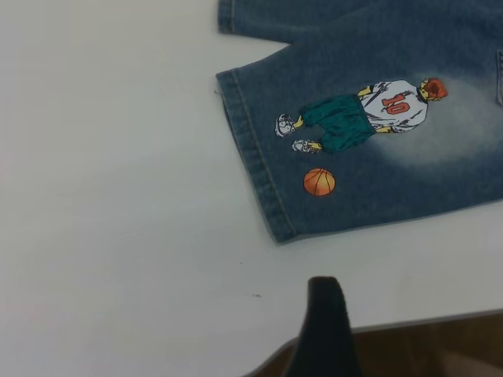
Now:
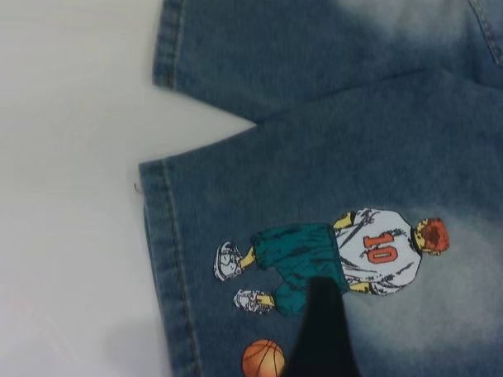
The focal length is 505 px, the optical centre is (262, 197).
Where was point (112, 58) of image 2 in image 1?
[193, 18]
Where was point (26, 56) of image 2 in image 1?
[144, 26]
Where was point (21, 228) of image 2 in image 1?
[155, 114]
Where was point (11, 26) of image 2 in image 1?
[134, 12]
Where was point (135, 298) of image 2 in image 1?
[227, 141]
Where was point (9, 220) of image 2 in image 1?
[148, 111]
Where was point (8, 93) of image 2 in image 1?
[138, 46]
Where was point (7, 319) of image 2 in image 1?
[156, 160]
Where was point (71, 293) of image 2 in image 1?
[189, 143]
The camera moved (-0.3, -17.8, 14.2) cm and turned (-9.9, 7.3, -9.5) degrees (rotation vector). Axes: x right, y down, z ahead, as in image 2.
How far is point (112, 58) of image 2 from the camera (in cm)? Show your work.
Match in image 1: (193, 18)
Lens distortion: small
With the camera's turn undone = (193, 18) rotated by (9.9, -7.3, 9.5) degrees = (159, -109)
Parallax in y = -109 − 58 = -167 px
Pixels from centre = -109 − 197 = -306 px
Depth = (focal length × move down − pixels from centre × move ahead) / parallax = (505 × (-17.8) − (-306) × 14.2) / (-167) = (-8989 − (-4345.2)) / (-167) = -4643.8 / (-167) = 27.8 cm
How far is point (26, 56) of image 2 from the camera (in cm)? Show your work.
Match in image 1: (144, 26)
Lens distortion: small
With the camera's turn undone = (144, 26) rotated by (9.9, -7.3, 9.5) degrees = (103, -113)
Parallax in y = -113 − 56 = -169 px
Pixels from centre = -113 − 197 = -310 px
Depth = (focal length × move down − pixels from centre × move ahead) / parallax = (505 × (-17.8) − (-310) × 14.2) / (-169) = (-8989 − (-4402)) / (-169) = -4587 / (-169) = 27.1 cm
